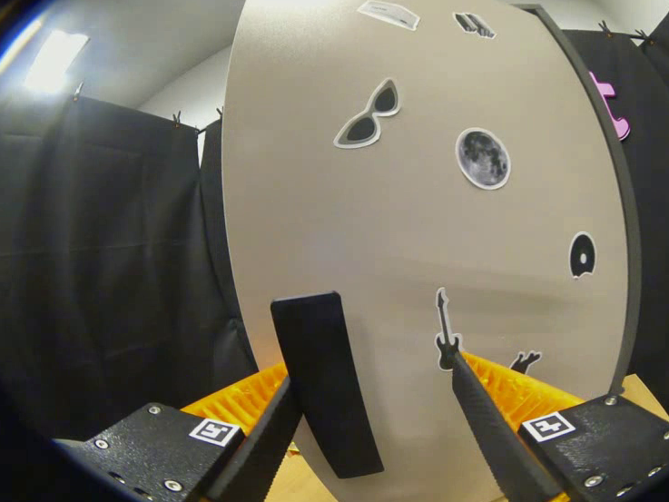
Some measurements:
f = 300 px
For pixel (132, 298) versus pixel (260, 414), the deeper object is pixel (132, 298).
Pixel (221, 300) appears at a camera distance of 42 inches.
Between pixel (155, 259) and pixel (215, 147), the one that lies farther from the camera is pixel (215, 147).
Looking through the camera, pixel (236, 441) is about 3 inches away.
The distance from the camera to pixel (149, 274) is 34 inches.
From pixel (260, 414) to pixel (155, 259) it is 39 inches.
